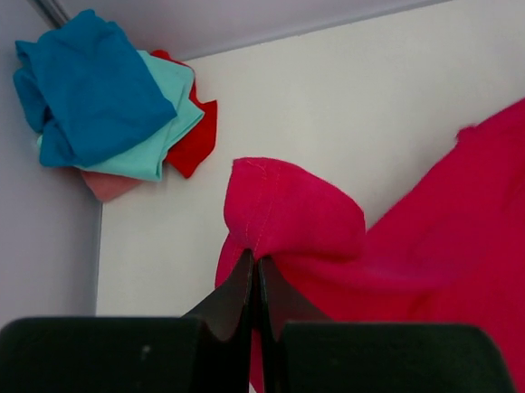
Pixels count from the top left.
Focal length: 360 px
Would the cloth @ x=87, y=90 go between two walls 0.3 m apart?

yes

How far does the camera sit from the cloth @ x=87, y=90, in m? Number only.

0.486

